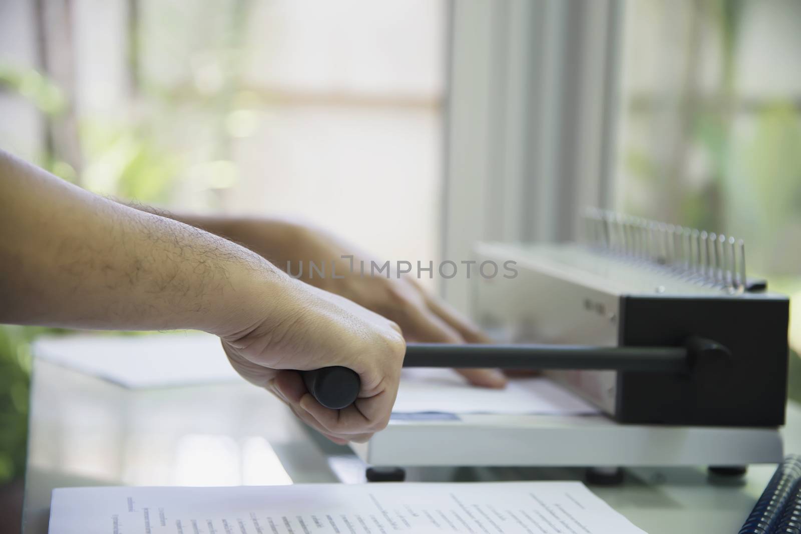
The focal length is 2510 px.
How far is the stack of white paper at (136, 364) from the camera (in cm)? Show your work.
Opposite edges: (34, 360), (226, 356)
Physical size ≈ 16.7 cm
Size in the image = √((226 − 34)² + (360 − 356)²) = 192 px
Depth = focal length × physical size ÷ size in the image = 2510 × 16.7 ÷ 192 = 218.3 cm
